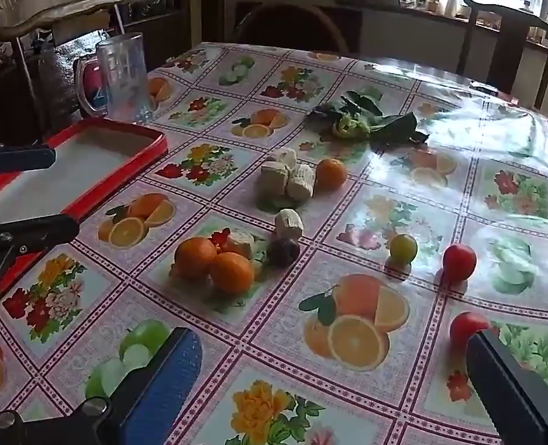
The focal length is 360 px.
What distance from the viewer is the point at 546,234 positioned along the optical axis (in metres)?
0.312

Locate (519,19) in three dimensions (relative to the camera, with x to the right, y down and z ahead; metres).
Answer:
(0.944, -0.843, 1.026)

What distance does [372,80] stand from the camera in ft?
1.860

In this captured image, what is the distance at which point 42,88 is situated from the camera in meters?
0.788

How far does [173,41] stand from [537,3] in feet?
5.762

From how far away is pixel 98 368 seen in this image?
0.778 feet

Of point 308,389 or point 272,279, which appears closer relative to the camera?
point 308,389

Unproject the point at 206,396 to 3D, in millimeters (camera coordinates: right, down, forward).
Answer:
(-49, 116, 221)

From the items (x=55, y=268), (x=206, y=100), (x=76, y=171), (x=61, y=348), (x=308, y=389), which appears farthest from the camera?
(x=206, y=100)

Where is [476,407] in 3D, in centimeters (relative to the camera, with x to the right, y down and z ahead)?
(13.5, 12.8, 19.5)

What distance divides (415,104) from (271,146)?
0.815 feet

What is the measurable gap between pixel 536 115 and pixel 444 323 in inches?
18.81

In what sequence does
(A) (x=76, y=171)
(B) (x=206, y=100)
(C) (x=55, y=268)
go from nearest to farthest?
(C) (x=55, y=268), (A) (x=76, y=171), (B) (x=206, y=100)

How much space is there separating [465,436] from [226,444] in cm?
15.6

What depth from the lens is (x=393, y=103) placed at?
530 millimetres

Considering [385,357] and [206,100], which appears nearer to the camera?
[385,357]

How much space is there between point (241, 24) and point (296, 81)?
5.431 ft

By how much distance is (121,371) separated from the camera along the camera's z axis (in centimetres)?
23.5

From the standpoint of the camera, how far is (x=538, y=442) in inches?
2.05

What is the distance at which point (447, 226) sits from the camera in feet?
1.131

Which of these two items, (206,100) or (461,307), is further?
(206,100)

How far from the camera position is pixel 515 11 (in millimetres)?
1020

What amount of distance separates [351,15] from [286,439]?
1.847 metres
